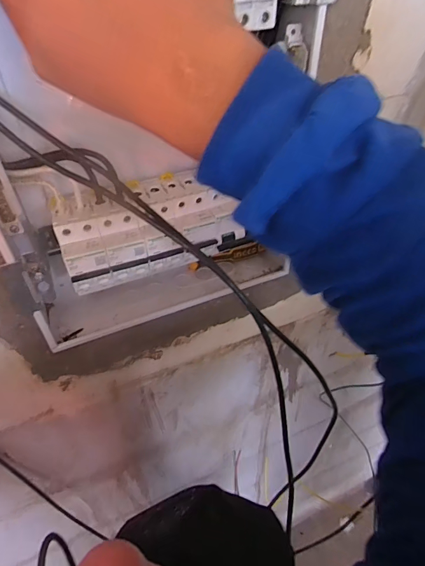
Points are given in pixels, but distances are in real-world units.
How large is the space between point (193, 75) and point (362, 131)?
0.08 m

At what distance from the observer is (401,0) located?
30.5 cm

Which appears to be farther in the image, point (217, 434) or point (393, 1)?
point (217, 434)

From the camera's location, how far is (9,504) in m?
0.55

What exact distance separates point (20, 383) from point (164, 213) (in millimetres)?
242

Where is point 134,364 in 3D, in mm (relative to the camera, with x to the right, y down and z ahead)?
(-96, 101, 458)

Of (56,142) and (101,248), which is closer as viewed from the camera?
(56,142)

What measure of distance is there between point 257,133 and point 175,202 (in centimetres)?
19.5

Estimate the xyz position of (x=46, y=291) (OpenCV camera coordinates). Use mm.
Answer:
(-154, 8, 344)

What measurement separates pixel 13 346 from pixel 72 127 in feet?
0.71

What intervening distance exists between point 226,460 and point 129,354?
1.412 ft

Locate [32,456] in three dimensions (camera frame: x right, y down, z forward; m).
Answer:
(-0.238, 0.229, 0.489)

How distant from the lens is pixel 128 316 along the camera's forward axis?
0.42 meters

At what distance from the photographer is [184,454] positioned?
0.67 m

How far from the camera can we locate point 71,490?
22.97 inches

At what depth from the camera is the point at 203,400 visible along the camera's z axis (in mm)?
591

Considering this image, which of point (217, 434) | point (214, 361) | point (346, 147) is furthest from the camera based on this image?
point (217, 434)

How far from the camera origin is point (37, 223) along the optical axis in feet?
1.17

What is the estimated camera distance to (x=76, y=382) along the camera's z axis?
1.425ft

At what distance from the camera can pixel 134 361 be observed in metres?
0.45

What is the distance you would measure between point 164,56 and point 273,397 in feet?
1.98

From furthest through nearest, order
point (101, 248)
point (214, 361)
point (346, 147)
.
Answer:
point (214, 361)
point (101, 248)
point (346, 147)

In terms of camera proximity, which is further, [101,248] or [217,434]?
[217,434]
